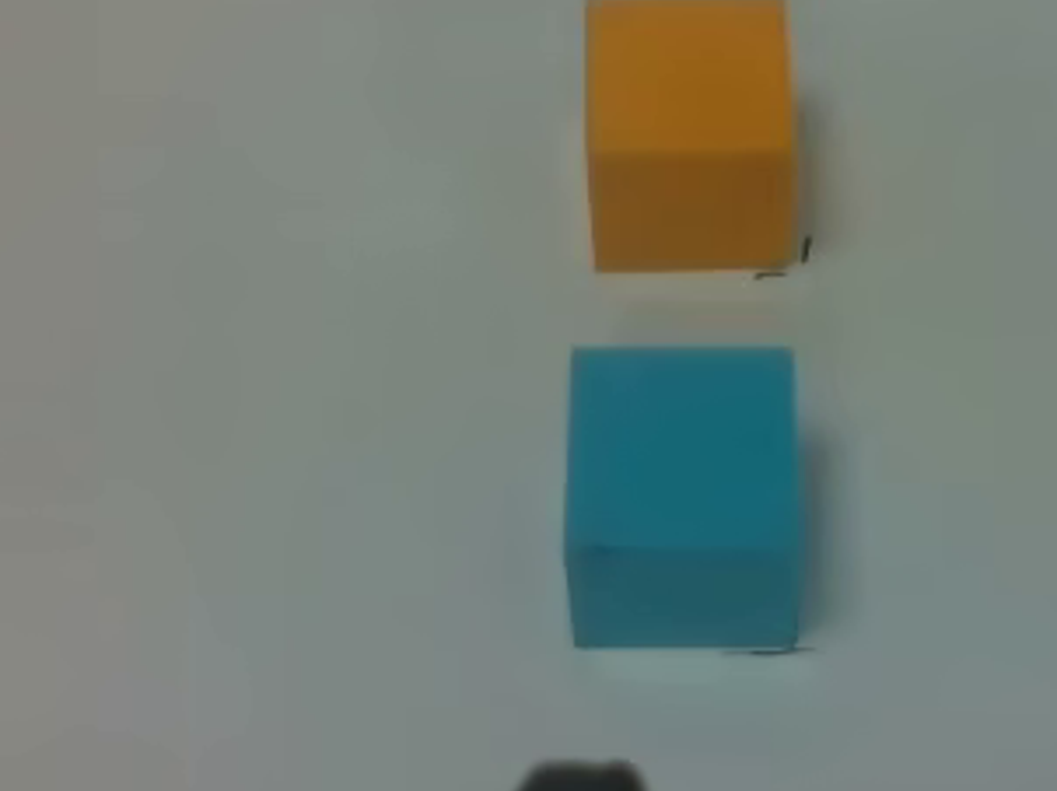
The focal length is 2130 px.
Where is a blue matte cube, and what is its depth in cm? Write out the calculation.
Pixel: (680, 435)
Opposite edges: (684, 351), (684, 645)
Span in the image = 645 - 351 = 294 px
True span ≈ 5.3 cm
Depth = focal length * true span / span in the image = 2130 * 5.3 / 294 = 38.4 cm
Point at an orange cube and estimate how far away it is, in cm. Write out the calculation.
Pixel: (687, 71)
Opposite edges: (586, 134), (796, 134)
Span in the image = 796 - 586 = 210 px
True span ≈ 4.1 cm
Depth = focal length * true span / span in the image = 2130 * 4.1 / 210 = 41.6 cm
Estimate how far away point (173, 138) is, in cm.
45.8
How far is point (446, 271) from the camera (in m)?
0.440
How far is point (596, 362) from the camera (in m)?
0.380
